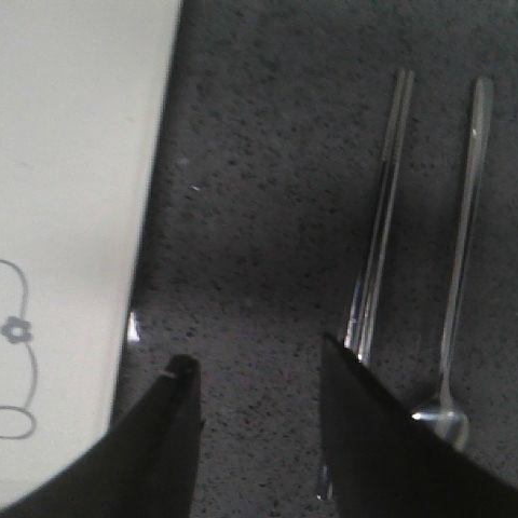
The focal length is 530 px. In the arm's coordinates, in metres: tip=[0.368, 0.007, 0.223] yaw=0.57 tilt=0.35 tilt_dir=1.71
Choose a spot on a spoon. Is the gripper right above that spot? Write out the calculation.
Spoon: pixel (442, 414)
Where the gripper would land: (226, 312)
Gap right in the image ≈ 0.096 m
Gap up in the image ≈ -0.051 m
Image right, in the arm's axes = (cos(yaw), sin(yaw)) = (cos(0.57), sin(0.57)) = (0.842, 0.540)
Image up, in the arm's axes = (-sin(yaw), cos(yaw)) = (-0.540, 0.842)
Move = gap right × image right + gap up × image up = 0.096 × (0.842, 0.540) + (-0.051) × (-0.540, 0.842) = (0.108, 0.009) m
Target = tip + move = (0.368, 0.007) + (0.108, 0.009) = (0.476, 0.016) m
Distance to move = √(0.108² + 0.009²) = 0.108 m
Lined up (within 0.02 m)? 0.108 ≥ 0.02, so no
